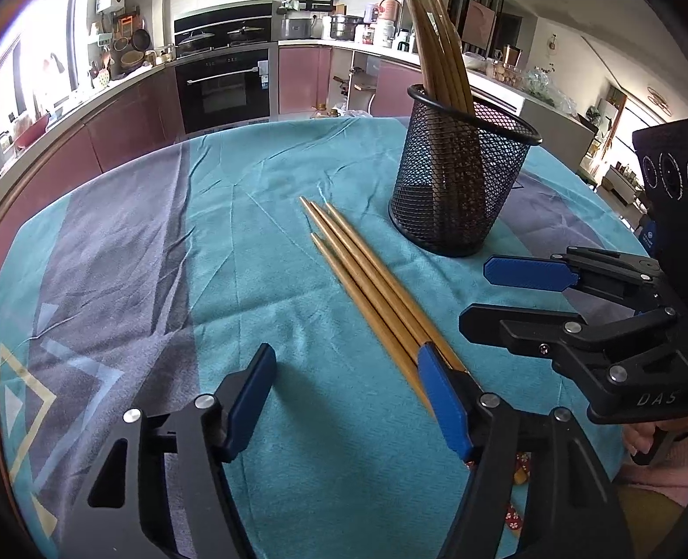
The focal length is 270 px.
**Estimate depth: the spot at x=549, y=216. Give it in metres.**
0.23 m.

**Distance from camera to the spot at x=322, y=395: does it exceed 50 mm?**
Yep.

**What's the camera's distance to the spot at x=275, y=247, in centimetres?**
16 cm.

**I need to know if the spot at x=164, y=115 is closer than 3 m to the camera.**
Yep.

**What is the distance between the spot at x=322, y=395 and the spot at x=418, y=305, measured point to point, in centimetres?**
7 cm.

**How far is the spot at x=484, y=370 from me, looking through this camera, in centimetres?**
12 cm.

